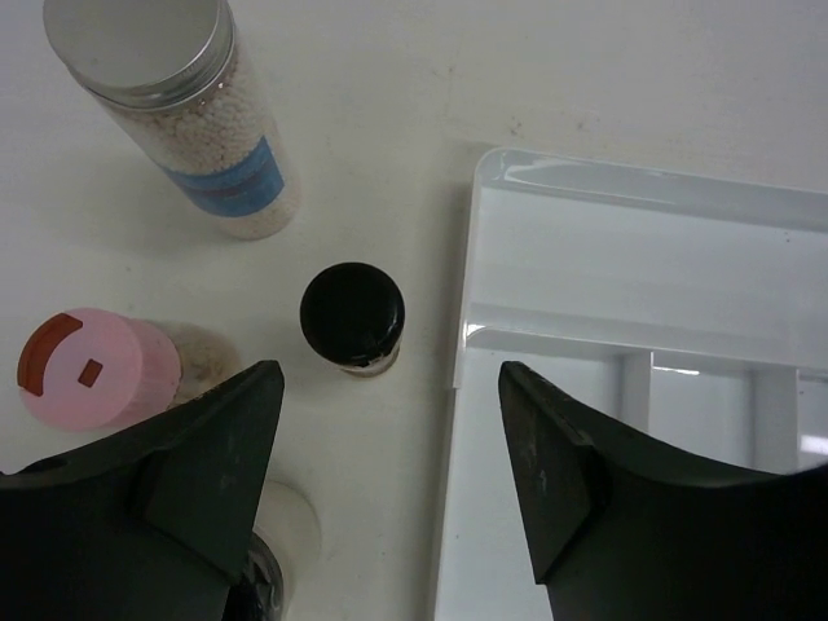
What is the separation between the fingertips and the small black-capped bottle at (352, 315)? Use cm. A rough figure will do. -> 5 cm
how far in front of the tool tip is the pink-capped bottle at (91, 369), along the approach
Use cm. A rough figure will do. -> 2 cm
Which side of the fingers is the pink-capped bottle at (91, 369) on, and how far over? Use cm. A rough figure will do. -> left: 11 cm
